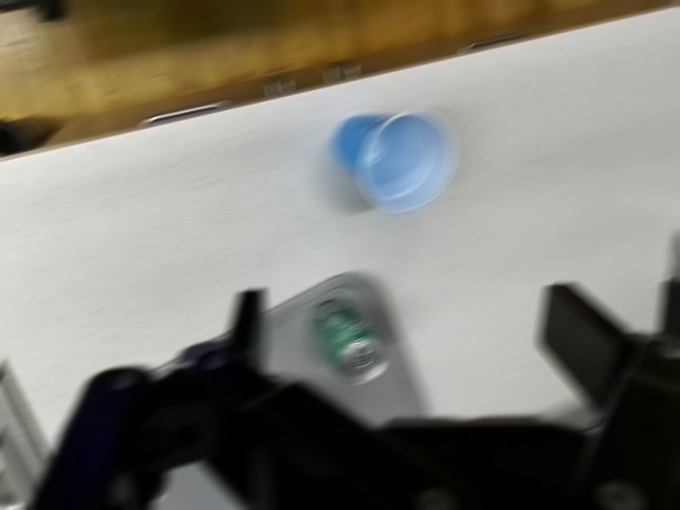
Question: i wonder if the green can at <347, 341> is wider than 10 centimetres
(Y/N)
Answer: N

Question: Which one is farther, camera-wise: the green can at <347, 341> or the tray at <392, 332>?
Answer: the tray

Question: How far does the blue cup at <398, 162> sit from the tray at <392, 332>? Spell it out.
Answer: twenty-three centimetres

